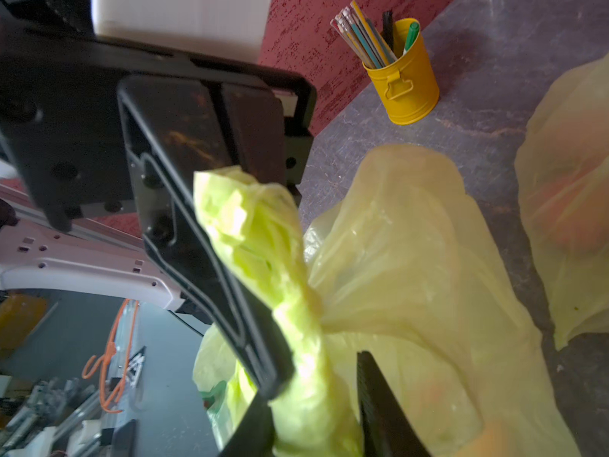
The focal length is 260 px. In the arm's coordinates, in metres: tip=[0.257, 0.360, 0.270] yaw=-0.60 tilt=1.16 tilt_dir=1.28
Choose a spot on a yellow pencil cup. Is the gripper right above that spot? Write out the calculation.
Yellow pencil cup: pixel (404, 81)
Spot straight below the gripper: (458, 397)
Gap right in the picture ≈ 0.043 m, after correcting for the viewing angle (in raw pixels, the point is left of the landing spot)
Gap up in the picture ≈ 0.372 m
Picture right, in the arm's axes = (cos(yaw), sin(yaw)) = (cos(-0.60), sin(-0.60)) = (0.825, -0.565)
Picture up, in the arm's axes = (-sin(yaw), cos(yaw)) = (0.565, 0.825)
Move = gap right × picture right + gap up × picture up = 0.043 × (0.825, -0.565) + 0.372 × (0.565, 0.825) = (0.246, 0.283) m
New position = tip + move = (0.257, 0.360) + (0.246, 0.283) = (0.503, 0.643) m
Distance to move = √(0.246² + 0.283²) = 0.375 m
Lined up (within 0.02 m)? 0.375 ≥ 0.02, so no
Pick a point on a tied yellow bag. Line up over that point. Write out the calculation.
Tied yellow bag: pixel (602, 162)
Spot straight below the gripper: (458, 397)
Gap right in the picture ≈ 0.155 m
Gap up in the picture ≈ 0.131 m
Picture right, in the arm's axes = (cos(yaw), sin(yaw)) = (cos(-0.60), sin(-0.60)) = (0.825, -0.565)
Picture up, in the arm's axes = (-sin(yaw), cos(yaw)) = (0.565, 0.825)
Move = gap right × picture right + gap up × picture up = 0.155 × (0.825, -0.565) + 0.131 × (0.565, 0.825) = (0.202, 0.021) m
New position = tip + move = (0.257, 0.360) + (0.202, 0.021) = (0.459, 0.381) m
Distance to move = √(0.202² + 0.021²) = 0.203 m
Lined up already (within 0.02 m)? 0.203 ≥ 0.02, so no
